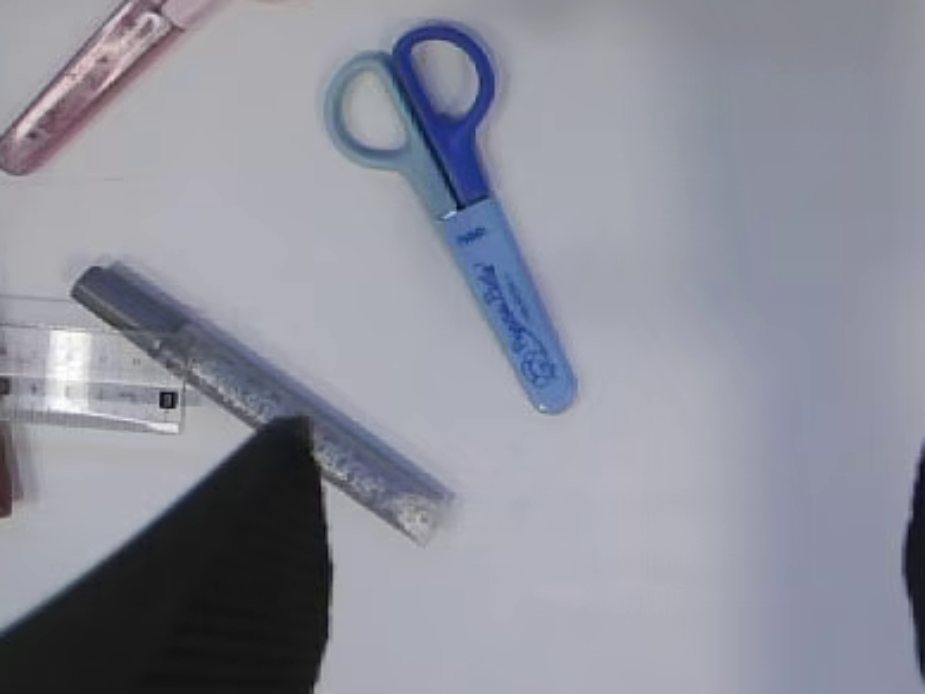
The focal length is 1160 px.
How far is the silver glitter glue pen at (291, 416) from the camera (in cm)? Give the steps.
Physical size ≈ 13.0 cm
Edge pixels: (85, 273), (440, 520)
Size in the image = √((440 - 85)² + (520 - 273)²) = 432 px
Distance = focal length × physical size / size in the image = 1160 × 13.0 / 432 = 34.9 cm
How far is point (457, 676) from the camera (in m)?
0.362
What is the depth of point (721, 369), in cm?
35.6
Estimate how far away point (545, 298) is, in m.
0.357
